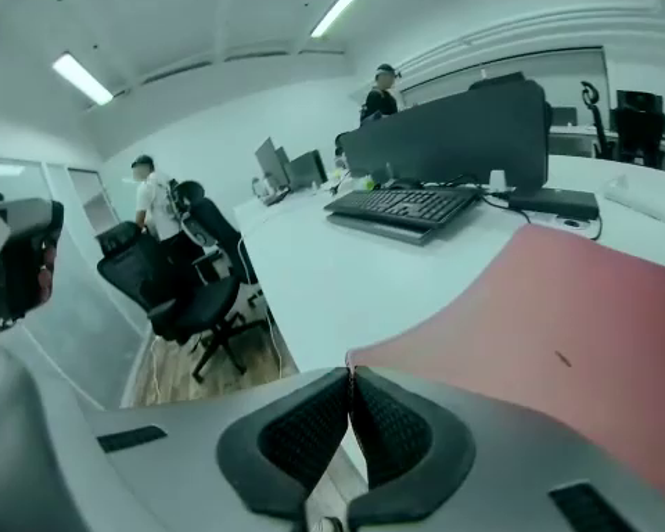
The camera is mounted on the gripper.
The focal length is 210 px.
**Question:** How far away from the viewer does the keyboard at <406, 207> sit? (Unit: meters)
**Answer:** 0.403

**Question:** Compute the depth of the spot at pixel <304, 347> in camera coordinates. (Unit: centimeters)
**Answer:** 25.4

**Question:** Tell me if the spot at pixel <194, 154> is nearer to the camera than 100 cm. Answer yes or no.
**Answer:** No.

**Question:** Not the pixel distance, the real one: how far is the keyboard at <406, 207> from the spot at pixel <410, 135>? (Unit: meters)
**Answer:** 0.340

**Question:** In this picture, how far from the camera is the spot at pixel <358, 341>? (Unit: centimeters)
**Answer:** 23.2

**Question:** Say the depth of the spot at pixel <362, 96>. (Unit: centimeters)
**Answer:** 375.9

